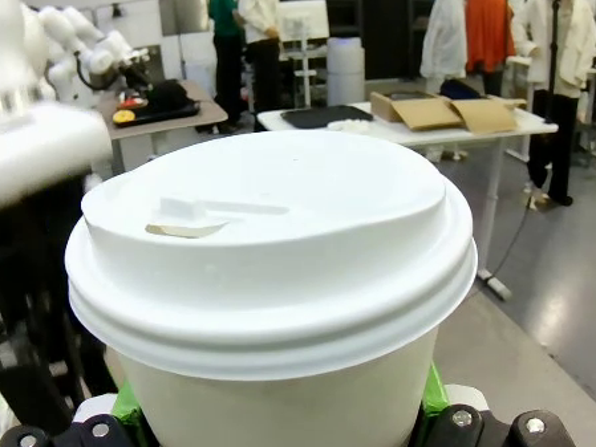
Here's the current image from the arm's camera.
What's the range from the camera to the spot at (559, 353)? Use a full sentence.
In camera coordinates, the spot at (559, 353) has a depth of 1.85 m.
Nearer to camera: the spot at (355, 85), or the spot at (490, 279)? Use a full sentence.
In the comparison between the spot at (355, 85) and the spot at (490, 279), the closer to the camera is the spot at (490, 279).
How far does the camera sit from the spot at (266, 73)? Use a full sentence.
The distance between the lens and the spot at (266, 73) is 4.10 m.
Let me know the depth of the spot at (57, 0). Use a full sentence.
The camera sees the spot at (57, 0) at a depth of 4.98 m.
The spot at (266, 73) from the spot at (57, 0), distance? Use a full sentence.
The distance separating the spot at (266, 73) and the spot at (57, 0) is roughly 3.13 m.
